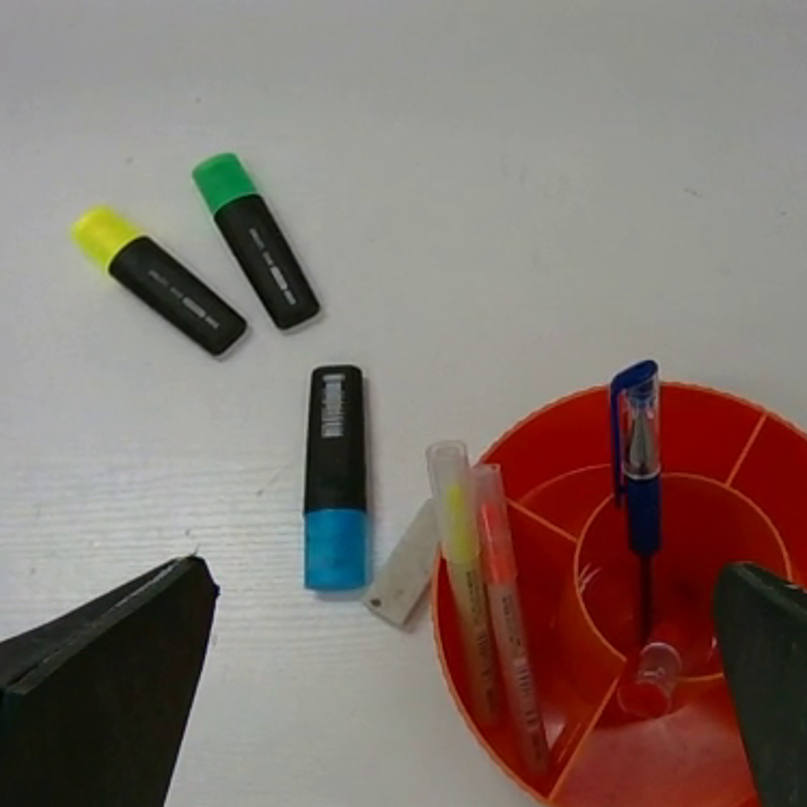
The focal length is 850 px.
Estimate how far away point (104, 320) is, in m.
0.420
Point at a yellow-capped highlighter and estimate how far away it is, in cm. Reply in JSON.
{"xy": [126, 253], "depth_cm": 41.4}
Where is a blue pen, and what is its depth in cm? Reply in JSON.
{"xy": [633, 393], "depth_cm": 22.3}
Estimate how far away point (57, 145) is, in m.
0.464
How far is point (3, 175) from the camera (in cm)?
45.8
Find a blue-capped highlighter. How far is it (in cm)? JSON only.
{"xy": [337, 441], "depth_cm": 37.6}
